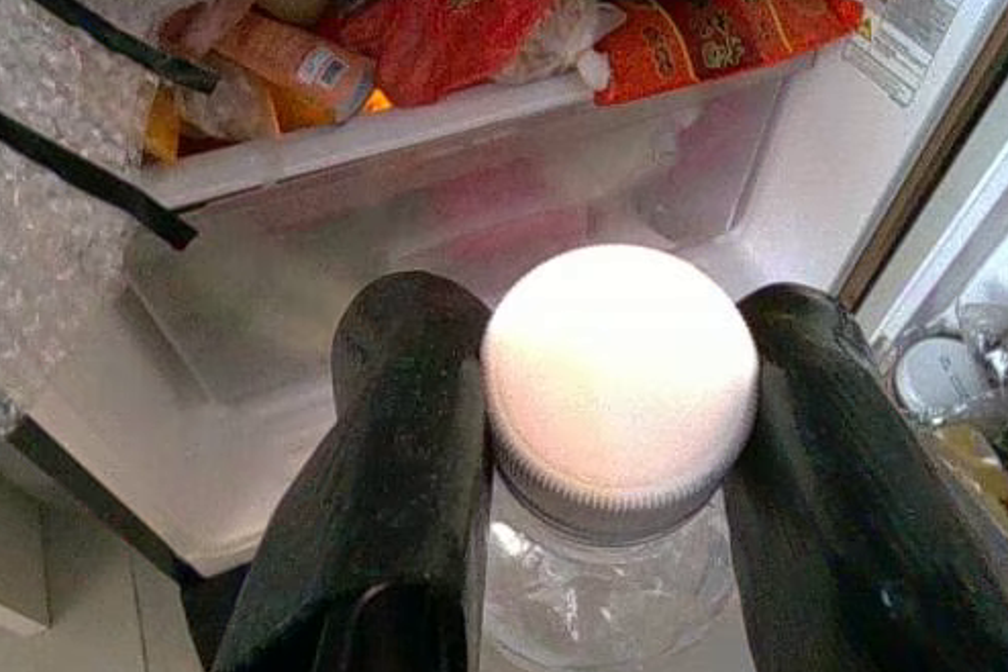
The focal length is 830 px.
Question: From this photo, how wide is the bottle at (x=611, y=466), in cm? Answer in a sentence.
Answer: To grasp the bottle at (x=611, y=466), the gripper must open about 2.2 cm.

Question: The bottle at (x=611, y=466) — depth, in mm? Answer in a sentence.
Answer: The distance between the lens and the bottle at (x=611, y=466) is 77 mm.

